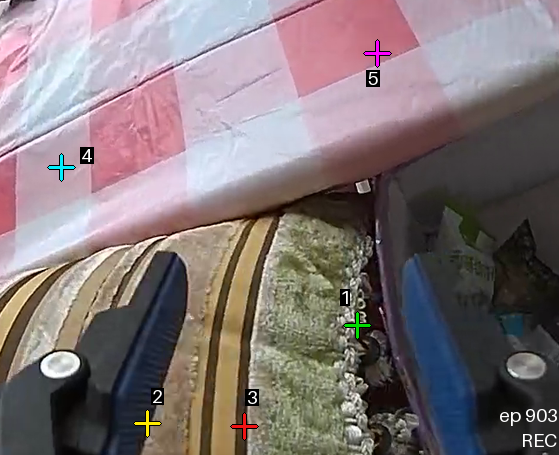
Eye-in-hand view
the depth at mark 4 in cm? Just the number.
26.8
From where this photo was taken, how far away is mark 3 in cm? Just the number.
14.5
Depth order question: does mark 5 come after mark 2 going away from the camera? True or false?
True
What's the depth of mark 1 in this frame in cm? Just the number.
18.3
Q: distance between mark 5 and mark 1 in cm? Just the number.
11.3
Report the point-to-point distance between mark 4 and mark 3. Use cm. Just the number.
18.4
